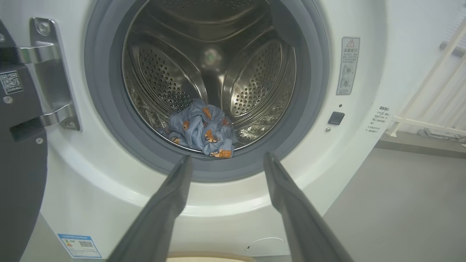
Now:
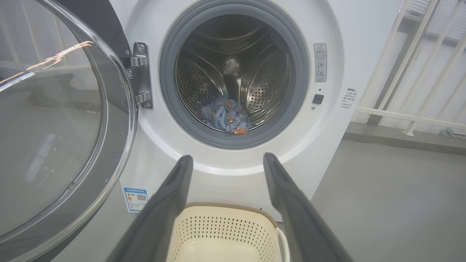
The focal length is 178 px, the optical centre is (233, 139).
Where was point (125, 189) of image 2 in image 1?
[60, 235]
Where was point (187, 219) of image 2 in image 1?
out of view
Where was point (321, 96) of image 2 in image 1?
[340, 115]
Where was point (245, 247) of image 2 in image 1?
out of view
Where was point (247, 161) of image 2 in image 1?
[232, 196]
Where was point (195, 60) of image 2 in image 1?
[163, 48]
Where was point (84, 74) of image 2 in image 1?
out of view
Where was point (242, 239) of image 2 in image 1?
out of view
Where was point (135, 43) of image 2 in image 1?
[32, 20]
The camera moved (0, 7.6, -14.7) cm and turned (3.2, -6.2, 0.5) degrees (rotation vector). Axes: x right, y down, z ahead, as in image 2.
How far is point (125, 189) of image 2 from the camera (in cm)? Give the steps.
Same point in image 1: (60, 235)
Lens distortion: too large to triangulate
Estimated depth ≈ 52.4 cm
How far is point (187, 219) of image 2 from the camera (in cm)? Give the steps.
Same point in image 1: out of view, so can't triangulate
Estimated depth ≈ 50.7 cm
